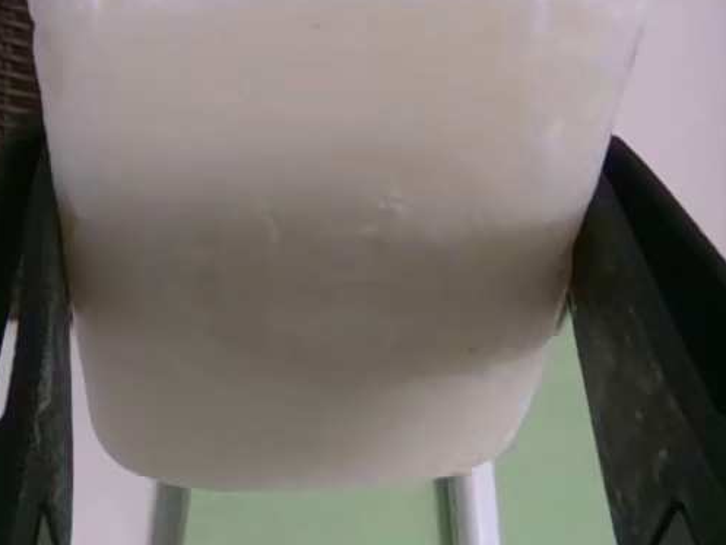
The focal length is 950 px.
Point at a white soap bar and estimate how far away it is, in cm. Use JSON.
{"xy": [338, 12], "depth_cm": 9.5}
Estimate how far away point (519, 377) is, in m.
0.124
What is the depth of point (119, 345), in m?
0.119
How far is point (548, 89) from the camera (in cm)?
10.0
